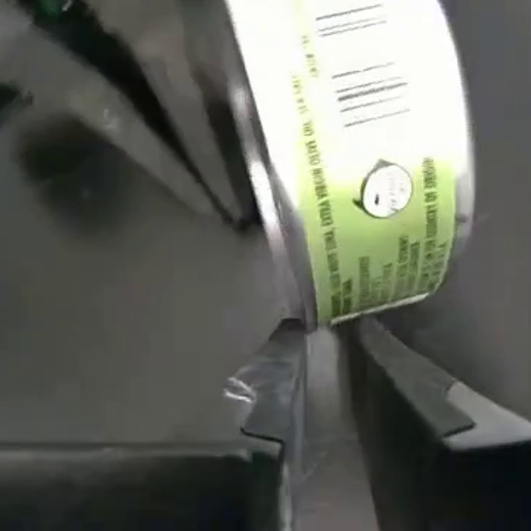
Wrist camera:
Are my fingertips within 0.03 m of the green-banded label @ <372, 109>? no
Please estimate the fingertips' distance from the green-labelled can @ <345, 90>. Estimated at 0.059 m.
